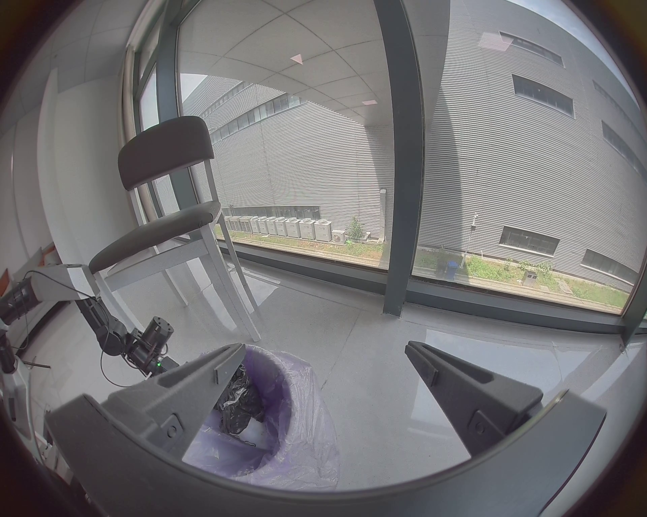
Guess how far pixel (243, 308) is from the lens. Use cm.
46.8
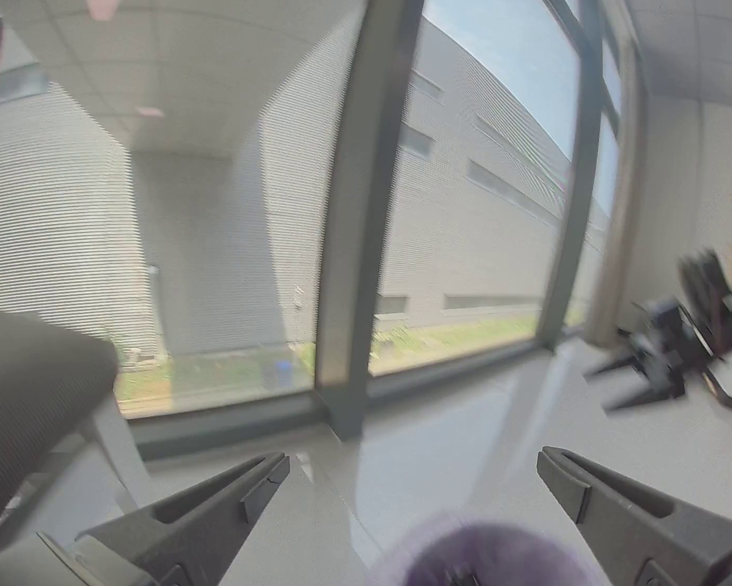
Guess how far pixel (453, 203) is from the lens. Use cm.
86.1
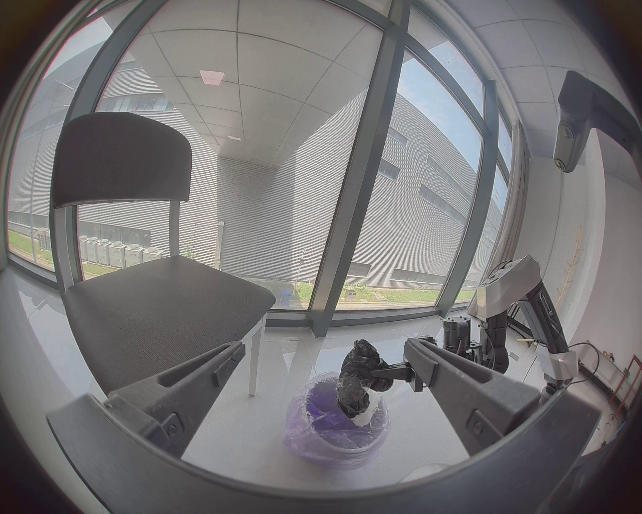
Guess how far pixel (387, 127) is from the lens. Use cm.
66.0
